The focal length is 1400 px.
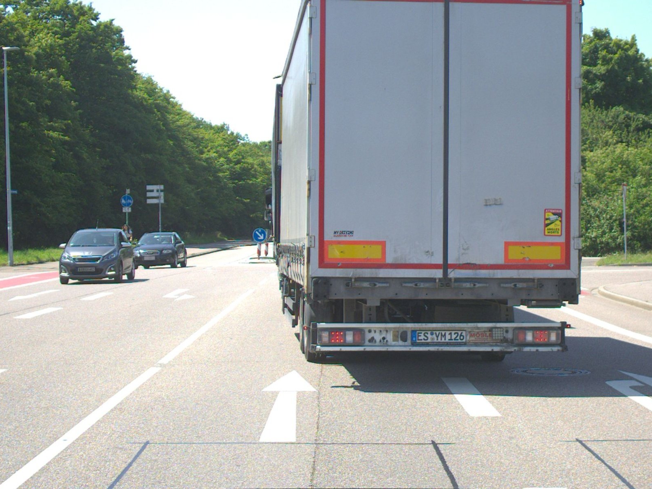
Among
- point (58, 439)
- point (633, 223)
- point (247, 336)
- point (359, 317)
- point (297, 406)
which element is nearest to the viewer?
point (58, 439)

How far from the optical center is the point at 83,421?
10.7 meters

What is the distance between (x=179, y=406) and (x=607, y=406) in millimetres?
3565

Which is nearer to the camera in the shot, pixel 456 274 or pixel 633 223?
pixel 456 274

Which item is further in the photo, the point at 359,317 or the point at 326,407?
the point at 359,317

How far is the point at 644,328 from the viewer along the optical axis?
21.4 metres

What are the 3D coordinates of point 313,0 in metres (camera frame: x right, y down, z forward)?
(-0.11, -2.22, 12.76)

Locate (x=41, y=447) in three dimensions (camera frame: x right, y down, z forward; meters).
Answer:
(-1.91, 1.36, 9.41)

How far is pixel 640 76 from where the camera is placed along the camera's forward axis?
75.5 m

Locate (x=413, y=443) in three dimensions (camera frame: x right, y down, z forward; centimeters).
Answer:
(61, 138, 974)

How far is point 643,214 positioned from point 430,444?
52.1 metres

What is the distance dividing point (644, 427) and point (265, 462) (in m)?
3.17

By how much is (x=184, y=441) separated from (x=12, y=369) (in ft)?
17.2

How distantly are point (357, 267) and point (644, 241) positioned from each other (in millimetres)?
49738

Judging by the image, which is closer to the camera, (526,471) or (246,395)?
(526,471)

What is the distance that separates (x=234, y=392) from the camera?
1255cm

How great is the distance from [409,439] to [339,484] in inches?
70.5

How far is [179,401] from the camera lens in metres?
11.9

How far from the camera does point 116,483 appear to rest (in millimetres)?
8191

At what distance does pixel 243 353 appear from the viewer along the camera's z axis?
16.4 m

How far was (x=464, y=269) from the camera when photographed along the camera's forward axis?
40.5 ft

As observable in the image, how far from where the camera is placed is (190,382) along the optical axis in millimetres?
13377

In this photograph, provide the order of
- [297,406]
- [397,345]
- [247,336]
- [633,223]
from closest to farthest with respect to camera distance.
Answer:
[297,406]
[397,345]
[247,336]
[633,223]
